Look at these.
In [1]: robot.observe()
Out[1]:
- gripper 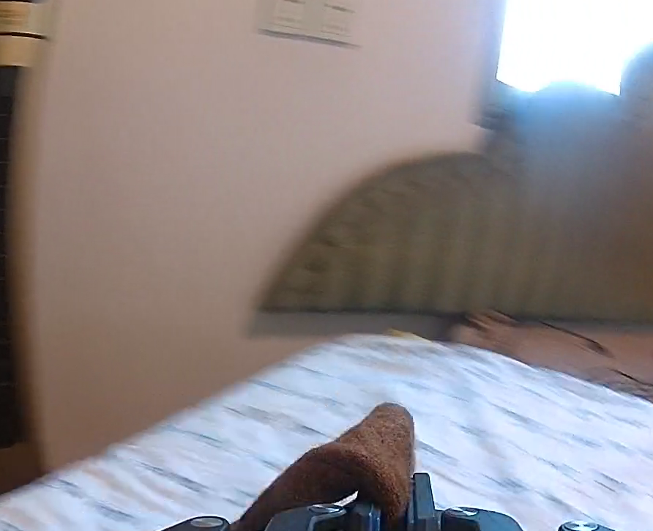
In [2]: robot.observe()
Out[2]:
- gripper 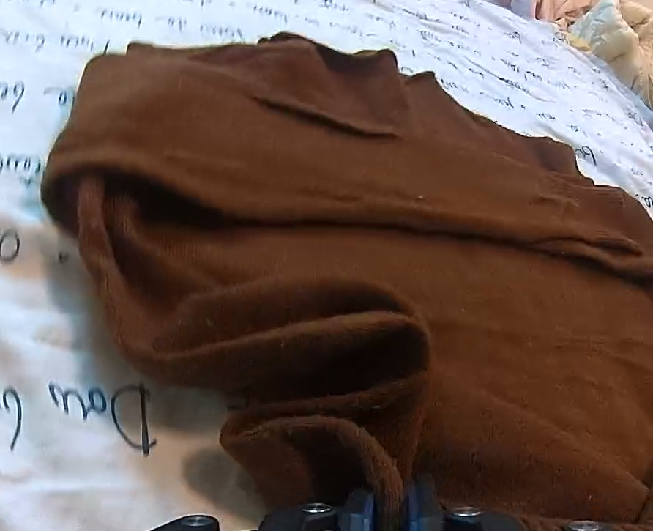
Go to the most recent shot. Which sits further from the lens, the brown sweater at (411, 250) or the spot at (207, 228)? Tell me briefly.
It's the brown sweater at (411, 250).
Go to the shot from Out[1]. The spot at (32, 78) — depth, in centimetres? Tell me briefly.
The camera is 61.8 centimeters from the spot at (32, 78).
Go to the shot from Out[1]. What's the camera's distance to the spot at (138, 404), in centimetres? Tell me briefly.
93.6 centimeters from the camera.
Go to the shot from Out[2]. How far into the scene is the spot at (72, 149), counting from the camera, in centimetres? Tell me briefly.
19.1 centimeters.
